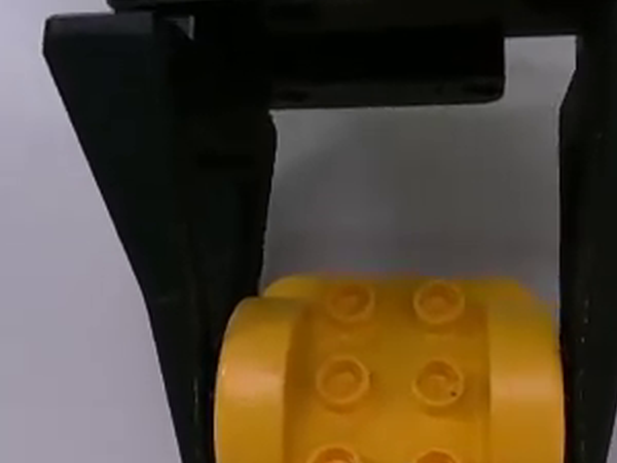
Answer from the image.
In this image, the depth of the surface at [165, 7] is roughly 123 millimeters.
Between the surface at [607, 79] and the surface at [126, 340], the nearer to the camera turns out to be the surface at [607, 79].
The surface at [126, 340] lies at a distance from the surface at [225, 266] of about 39 millimeters.
The camera sees the surface at [266, 408] at a depth of 130 millimeters.
In the comparison between the surface at [169, 437] and the surface at [539, 151], the closer to the camera is the surface at [169, 437].
Relative to the camera, the surface at [225, 266] sits at a depth of 145 millimeters.
The vector from the surface at [607, 79] to the surface at [266, 408] has a length of 72 millimeters.
